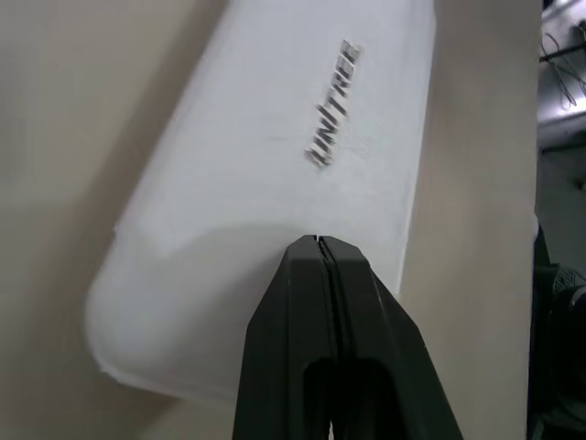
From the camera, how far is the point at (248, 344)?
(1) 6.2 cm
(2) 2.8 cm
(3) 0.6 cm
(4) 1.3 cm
1
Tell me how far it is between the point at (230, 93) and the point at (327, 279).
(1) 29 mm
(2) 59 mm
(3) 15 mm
2
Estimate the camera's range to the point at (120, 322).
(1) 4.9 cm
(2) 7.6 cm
2
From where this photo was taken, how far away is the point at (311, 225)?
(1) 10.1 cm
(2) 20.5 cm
1
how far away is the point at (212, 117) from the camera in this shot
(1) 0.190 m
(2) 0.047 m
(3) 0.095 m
3
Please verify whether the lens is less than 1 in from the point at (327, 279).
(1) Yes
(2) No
2
